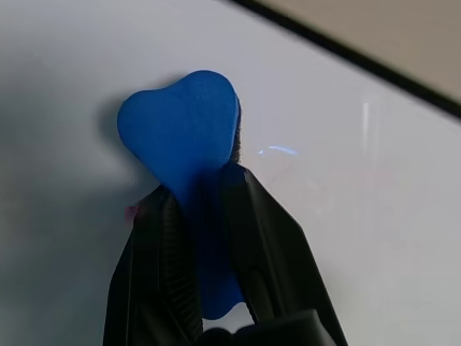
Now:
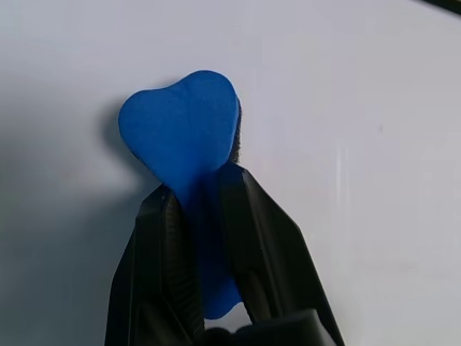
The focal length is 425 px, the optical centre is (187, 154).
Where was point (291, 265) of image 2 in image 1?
on the gripper
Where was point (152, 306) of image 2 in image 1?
on the gripper
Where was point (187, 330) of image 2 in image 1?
on the gripper
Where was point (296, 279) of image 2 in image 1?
on the gripper
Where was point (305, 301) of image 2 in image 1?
on the gripper
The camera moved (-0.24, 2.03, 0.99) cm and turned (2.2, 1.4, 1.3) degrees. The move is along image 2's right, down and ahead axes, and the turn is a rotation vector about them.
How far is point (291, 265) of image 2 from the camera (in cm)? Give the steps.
In image 1: it moves with the camera, so can't triangulate
Depth ≈ 8.6 cm
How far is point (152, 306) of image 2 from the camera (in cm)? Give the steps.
In image 1: it moves with the camera, so can't triangulate
Depth ≈ 8.3 cm
